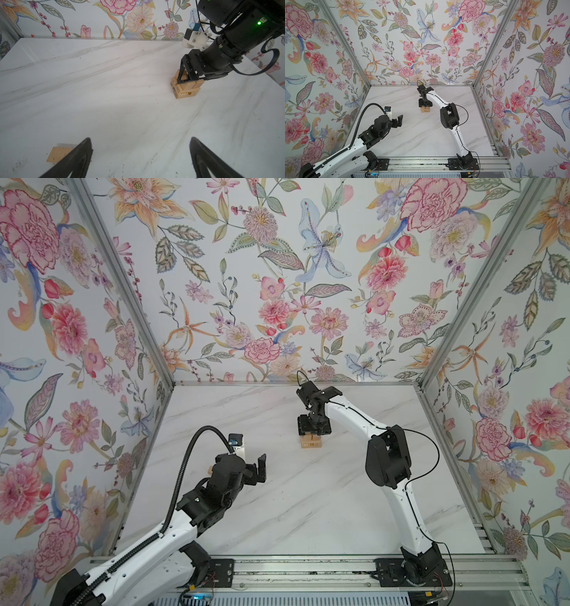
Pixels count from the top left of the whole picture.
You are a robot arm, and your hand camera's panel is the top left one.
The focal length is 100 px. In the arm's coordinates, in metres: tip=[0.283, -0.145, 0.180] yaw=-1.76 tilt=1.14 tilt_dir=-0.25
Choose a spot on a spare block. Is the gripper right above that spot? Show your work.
Spare block: at (60, 152)
Going straight down, the gripper lands at: (130, 160)
Gap right in the image ≈ -0.148 m
Gap up in the image ≈ 0.011 m
Image right, in the arm's axes = (cos(yaw), sin(yaw)) = (cos(-1.76), sin(-1.76)) = (-0.188, -0.982)
Image up, in the arm's axes = (-sin(yaw), cos(yaw)) = (0.982, -0.188)
Move = gap right · image right + gap up · image up = -0.148 · (-0.188, -0.982) + 0.011 · (0.982, -0.188) = (0.039, 0.143) m
Goal = tip + move = (0.283, -0.145) + (0.039, 0.143) = (0.322, -0.002) m
Distance to move = √(0.039² + 0.143²) = 0.148 m
Lined up (within 0.02 m)? 0.148 ≥ 0.02, so no
